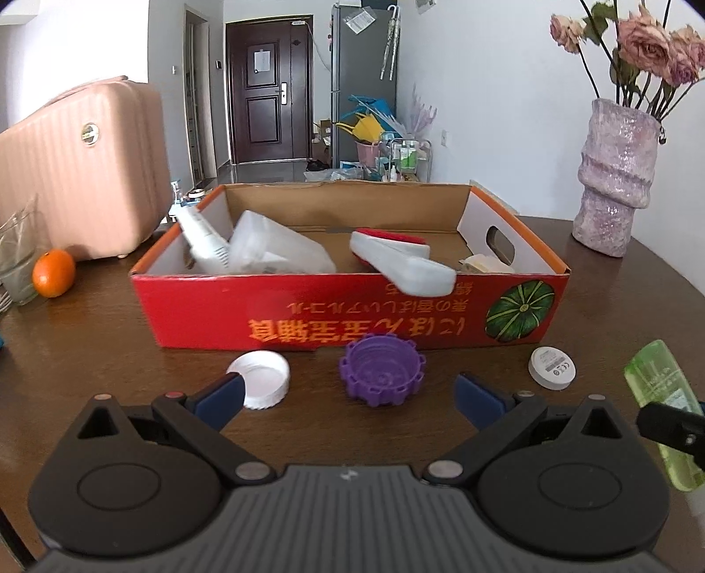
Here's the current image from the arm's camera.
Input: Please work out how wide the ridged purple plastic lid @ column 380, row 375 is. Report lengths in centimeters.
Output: About 5.5 cm.
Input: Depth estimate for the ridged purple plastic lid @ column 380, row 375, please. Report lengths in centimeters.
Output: About 20.4 cm.
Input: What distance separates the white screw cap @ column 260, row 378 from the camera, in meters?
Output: About 0.204 m.
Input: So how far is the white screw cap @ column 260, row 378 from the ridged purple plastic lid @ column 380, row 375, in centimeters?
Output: About 7.8 cm.
